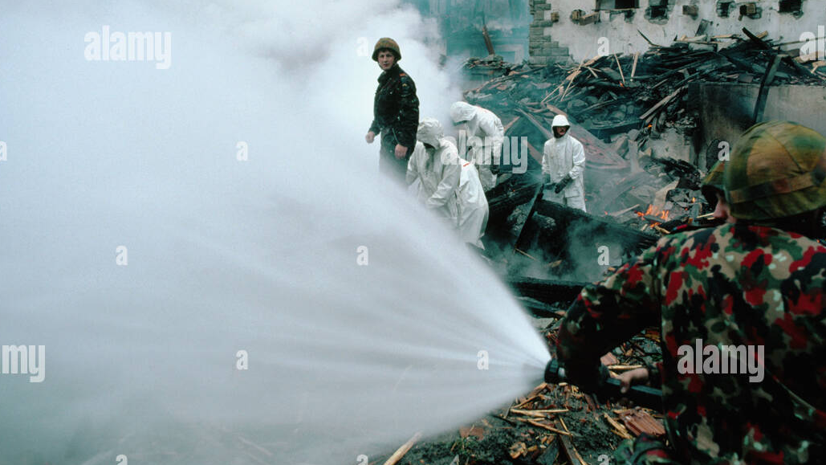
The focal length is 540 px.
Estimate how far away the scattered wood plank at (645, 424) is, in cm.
431.2
